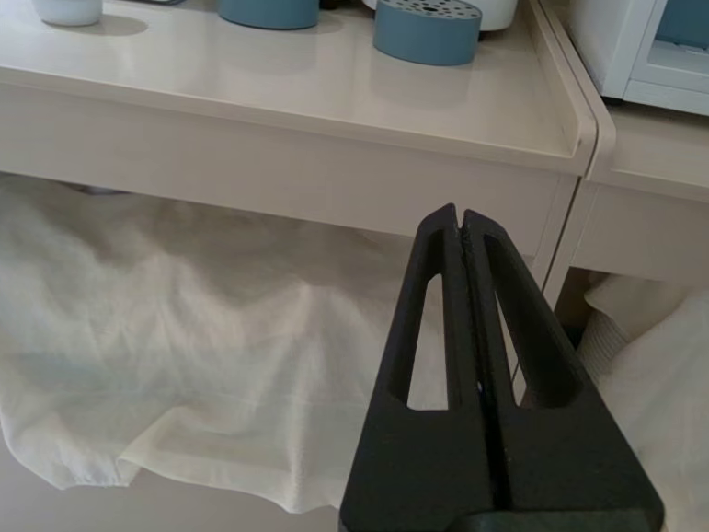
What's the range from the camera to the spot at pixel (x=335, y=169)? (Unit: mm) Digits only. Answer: 524
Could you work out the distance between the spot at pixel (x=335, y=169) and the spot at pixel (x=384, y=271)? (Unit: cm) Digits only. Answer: 29.4
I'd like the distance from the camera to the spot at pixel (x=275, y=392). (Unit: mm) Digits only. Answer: 788
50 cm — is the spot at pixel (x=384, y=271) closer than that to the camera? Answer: No
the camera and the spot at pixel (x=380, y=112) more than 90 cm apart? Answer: No
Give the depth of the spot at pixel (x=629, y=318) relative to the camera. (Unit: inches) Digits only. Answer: 29.1
